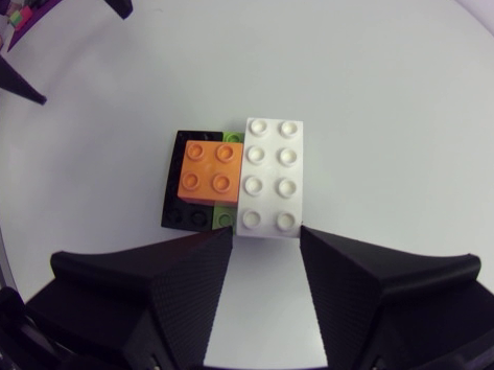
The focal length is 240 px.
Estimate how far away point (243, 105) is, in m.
0.175
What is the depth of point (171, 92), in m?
0.178
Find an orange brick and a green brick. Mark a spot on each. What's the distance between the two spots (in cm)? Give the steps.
Orange brick: at (212, 157), depth ≈ 11.8 cm
Green brick: at (235, 136), depth ≈ 14.4 cm
Gap across the image ≈ 1.6 cm
Depth gap = 14.4 - 11.8 = 2.6 cm
Distance = √(gap across the image² + depth gap²) = √(1.6² + 2.6²) = 3.1 cm
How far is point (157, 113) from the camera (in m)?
0.172
